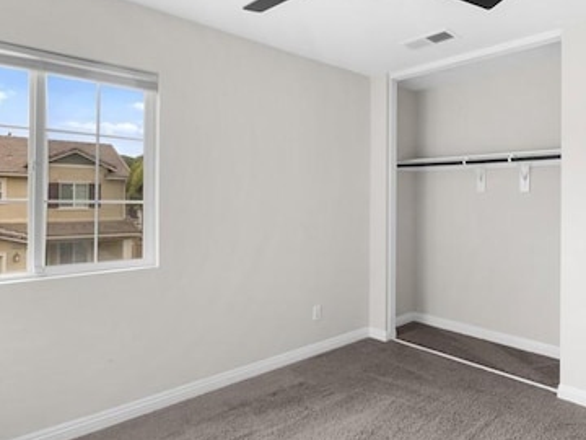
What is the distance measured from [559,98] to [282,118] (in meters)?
2.39

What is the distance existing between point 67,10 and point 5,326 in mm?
1739

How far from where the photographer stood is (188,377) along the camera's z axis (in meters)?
3.19

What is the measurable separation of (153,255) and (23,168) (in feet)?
2.86

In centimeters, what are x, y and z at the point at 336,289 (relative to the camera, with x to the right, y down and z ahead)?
(42, 62, 407)

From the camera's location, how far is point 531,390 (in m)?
3.00

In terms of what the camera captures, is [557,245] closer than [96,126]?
No

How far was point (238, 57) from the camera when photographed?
333 centimetres

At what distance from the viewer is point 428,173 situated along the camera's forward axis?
4.62 metres

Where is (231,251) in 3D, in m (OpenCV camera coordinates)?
(-0.42, 0.22, 3.38)

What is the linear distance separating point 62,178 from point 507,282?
143 inches

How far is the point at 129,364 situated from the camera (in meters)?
2.94

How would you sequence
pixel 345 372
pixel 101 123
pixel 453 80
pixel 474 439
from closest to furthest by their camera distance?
pixel 474 439 → pixel 101 123 → pixel 345 372 → pixel 453 80

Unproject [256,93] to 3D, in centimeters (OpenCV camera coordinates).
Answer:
(-26, -98, 344)

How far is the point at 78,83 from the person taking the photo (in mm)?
2802

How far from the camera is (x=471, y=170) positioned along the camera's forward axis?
4.18m

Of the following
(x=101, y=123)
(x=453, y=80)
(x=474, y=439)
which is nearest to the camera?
(x=474, y=439)

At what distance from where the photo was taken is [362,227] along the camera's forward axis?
425cm

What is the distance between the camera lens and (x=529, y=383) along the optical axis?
3.10 metres

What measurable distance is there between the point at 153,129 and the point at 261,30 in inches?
40.6

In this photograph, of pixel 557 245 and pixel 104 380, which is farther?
pixel 557 245

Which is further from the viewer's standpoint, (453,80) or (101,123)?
(453,80)

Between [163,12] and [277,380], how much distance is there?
8.82ft
